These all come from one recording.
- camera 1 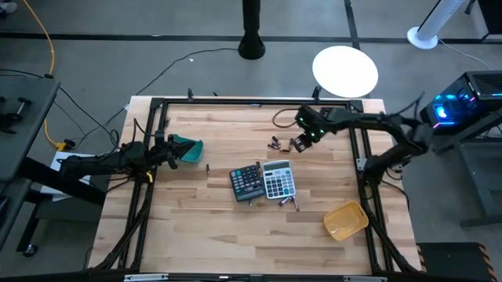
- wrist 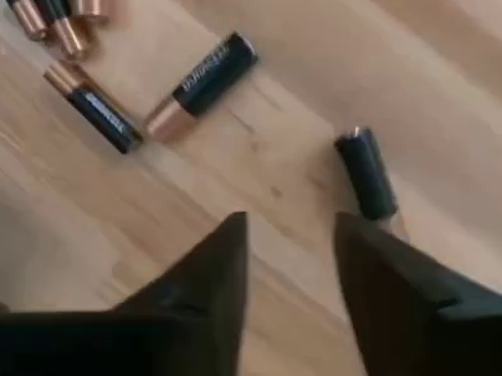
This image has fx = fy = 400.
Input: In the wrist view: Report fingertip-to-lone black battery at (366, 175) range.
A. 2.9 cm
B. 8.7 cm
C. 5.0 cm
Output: C
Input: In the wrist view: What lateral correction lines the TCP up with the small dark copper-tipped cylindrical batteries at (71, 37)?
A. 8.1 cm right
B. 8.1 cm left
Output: B
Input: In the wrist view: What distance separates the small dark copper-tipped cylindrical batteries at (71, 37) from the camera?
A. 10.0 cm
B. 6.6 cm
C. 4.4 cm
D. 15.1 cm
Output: D
